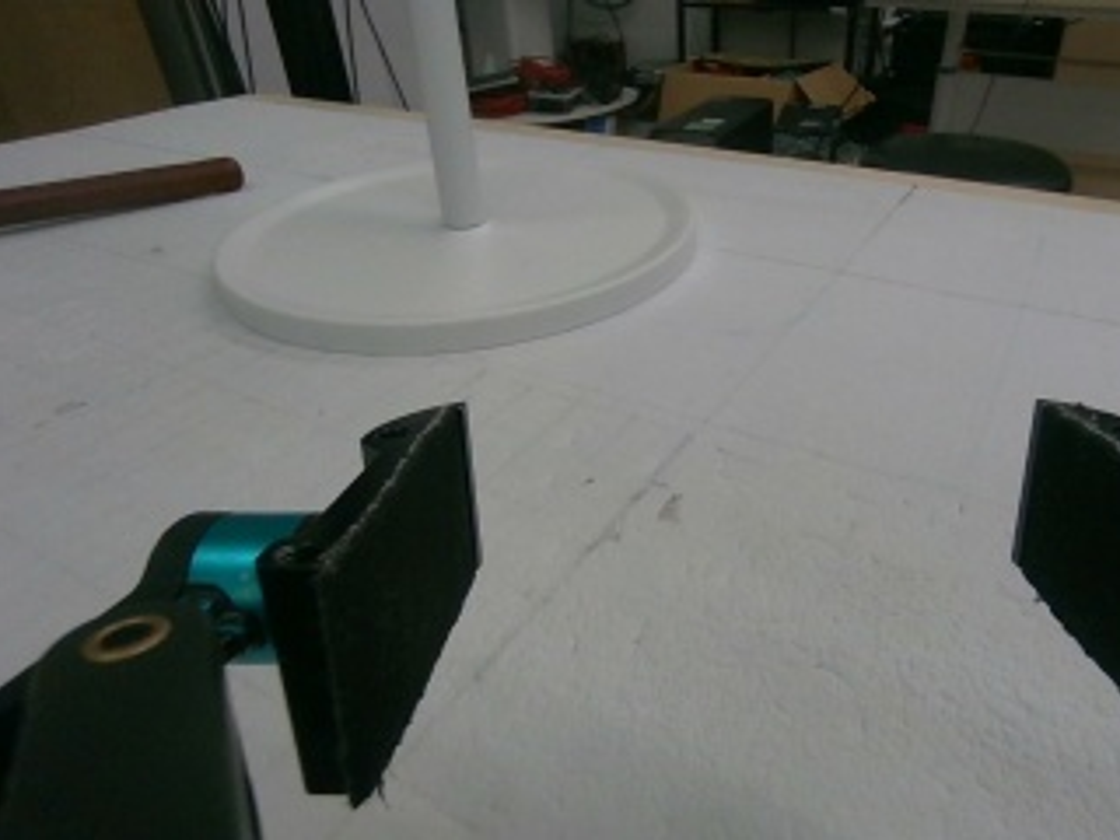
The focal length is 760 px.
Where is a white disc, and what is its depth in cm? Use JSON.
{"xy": [344, 274], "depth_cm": 29.9}
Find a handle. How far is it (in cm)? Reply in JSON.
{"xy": [159, 183], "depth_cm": 40.7}
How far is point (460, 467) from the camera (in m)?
0.097
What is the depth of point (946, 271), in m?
0.320
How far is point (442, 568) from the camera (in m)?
0.089
